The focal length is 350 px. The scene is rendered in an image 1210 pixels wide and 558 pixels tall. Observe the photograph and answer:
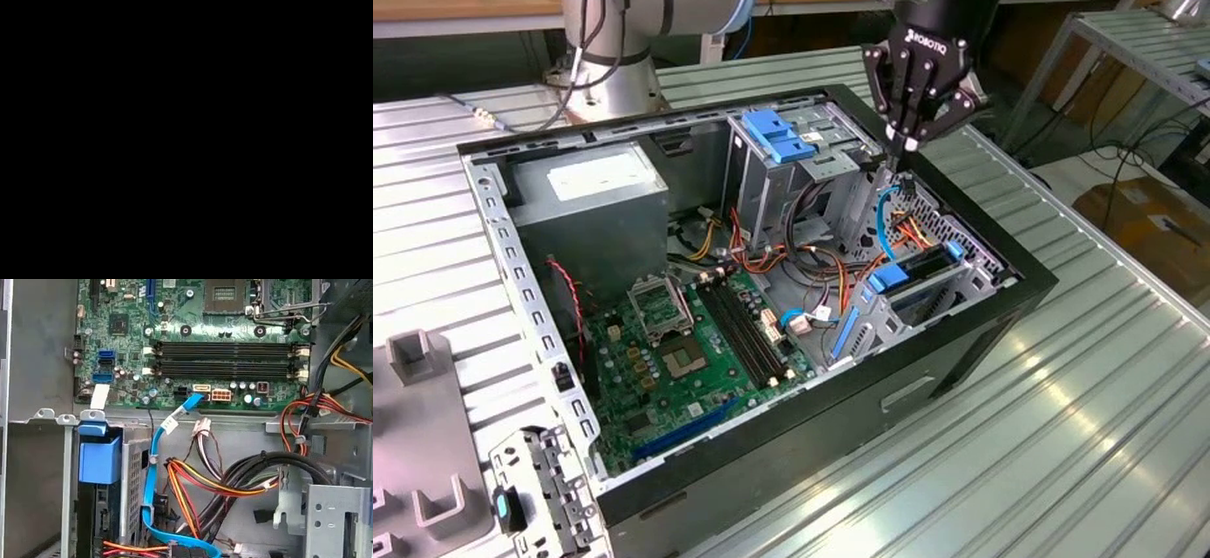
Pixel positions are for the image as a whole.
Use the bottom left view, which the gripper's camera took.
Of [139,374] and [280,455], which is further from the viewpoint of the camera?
[139,374]

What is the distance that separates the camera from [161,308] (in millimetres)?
357

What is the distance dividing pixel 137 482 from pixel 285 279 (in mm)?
246

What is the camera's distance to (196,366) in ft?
1.157

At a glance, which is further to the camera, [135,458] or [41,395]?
[41,395]

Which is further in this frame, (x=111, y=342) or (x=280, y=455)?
(x=111, y=342)

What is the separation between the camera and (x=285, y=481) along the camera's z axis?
0.306m

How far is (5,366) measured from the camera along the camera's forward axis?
219mm

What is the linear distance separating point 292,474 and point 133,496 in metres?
0.143

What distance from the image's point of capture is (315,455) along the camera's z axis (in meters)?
0.316

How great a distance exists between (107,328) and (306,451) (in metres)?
0.239

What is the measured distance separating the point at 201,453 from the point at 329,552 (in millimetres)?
159

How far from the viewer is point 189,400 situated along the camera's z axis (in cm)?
31.1

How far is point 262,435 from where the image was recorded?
36.1cm

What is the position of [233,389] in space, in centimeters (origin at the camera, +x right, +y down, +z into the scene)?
(4.7, -3.0, 35.1)

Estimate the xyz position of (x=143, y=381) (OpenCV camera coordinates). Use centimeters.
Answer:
(-4.5, -3.8, 36.2)

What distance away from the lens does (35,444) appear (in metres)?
0.301
